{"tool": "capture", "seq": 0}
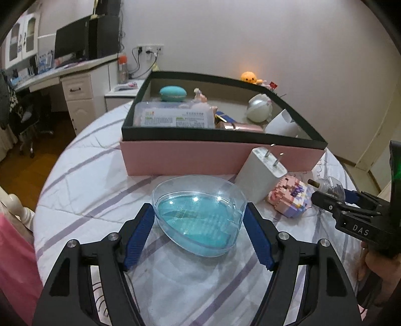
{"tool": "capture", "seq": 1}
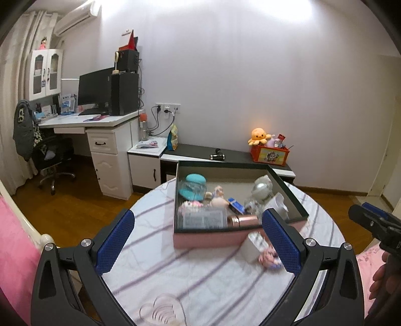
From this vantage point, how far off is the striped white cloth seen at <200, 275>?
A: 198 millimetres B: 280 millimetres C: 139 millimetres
A
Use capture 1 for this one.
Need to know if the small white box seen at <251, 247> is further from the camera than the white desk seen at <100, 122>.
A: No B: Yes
A
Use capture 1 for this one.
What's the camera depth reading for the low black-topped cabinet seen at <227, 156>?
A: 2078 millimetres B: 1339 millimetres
B
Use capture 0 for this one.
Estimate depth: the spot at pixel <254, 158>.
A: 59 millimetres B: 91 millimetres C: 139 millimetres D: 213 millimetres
C
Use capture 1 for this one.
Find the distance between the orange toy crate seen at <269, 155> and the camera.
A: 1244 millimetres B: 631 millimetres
A
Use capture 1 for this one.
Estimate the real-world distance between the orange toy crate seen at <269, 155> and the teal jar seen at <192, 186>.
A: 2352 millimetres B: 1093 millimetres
B
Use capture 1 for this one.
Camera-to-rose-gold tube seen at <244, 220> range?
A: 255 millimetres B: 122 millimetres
A
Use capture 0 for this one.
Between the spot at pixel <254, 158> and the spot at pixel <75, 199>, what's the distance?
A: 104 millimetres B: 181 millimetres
B
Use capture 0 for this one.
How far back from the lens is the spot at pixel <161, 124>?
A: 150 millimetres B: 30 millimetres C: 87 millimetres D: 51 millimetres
A
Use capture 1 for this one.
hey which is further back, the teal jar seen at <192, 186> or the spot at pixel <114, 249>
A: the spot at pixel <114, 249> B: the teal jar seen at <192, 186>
B
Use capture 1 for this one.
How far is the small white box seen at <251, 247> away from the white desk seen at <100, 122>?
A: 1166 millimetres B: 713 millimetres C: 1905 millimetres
A
